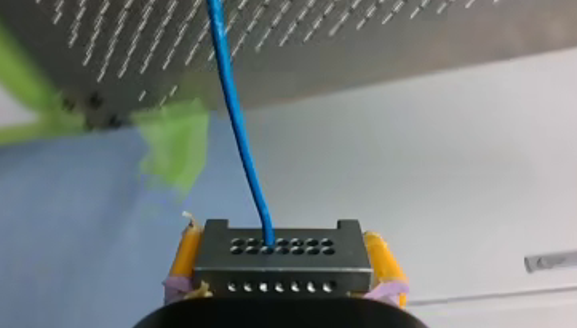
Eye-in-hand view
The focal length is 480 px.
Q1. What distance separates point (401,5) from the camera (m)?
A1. 0.360 metres

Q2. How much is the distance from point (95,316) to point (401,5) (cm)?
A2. 60.6 centimetres

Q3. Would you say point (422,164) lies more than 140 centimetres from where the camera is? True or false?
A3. False

